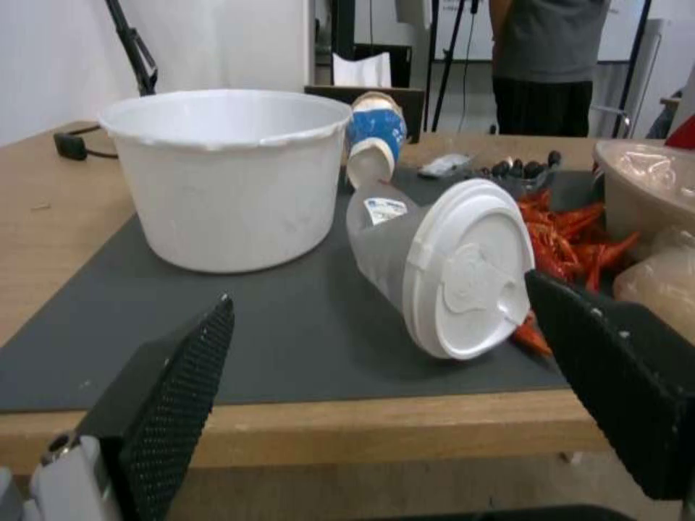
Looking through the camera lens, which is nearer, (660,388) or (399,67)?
(660,388)

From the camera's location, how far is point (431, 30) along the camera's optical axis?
2.29m

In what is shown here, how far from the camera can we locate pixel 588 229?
337 millimetres

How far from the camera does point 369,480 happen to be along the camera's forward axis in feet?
3.42

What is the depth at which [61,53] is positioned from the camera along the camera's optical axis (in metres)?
0.69

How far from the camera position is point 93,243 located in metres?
0.34

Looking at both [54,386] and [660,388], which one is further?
[54,386]

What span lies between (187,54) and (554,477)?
4.296 ft

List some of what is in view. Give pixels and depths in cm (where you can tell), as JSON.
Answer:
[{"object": "grey mat", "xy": [275, 318], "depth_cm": 26.0}, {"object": "white-lidded clear cup", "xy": [441, 267]}]

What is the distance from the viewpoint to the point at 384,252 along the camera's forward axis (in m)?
0.23

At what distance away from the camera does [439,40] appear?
232.1 centimetres

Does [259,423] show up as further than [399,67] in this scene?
No

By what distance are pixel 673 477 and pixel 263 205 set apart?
254 mm

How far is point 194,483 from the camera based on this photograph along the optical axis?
100.9cm

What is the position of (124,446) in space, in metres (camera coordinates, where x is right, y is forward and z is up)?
(-0.042, 0.066, -0.026)

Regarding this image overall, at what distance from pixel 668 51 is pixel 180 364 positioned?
3378 millimetres

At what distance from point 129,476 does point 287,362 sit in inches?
6.30

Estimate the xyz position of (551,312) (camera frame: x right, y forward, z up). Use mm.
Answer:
(61, 106, -11)
